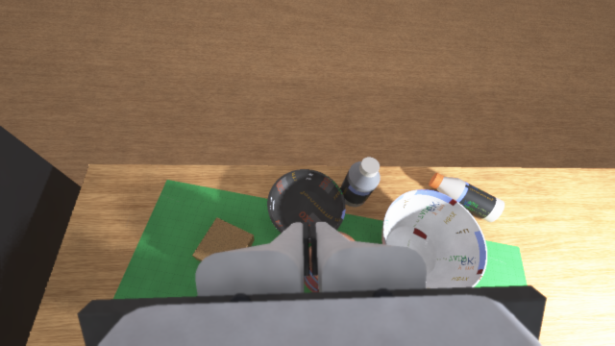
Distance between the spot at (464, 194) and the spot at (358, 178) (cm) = 21.8
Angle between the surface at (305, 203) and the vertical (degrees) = 90
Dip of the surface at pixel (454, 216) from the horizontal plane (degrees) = 71
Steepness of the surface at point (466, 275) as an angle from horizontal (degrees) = 71
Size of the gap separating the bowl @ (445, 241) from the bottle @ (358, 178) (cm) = 3.8
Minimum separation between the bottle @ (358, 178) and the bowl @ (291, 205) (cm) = 0.8
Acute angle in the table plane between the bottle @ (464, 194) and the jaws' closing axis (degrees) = 31
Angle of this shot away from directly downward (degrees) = 29
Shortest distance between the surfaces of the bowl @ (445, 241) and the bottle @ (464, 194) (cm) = 6.2
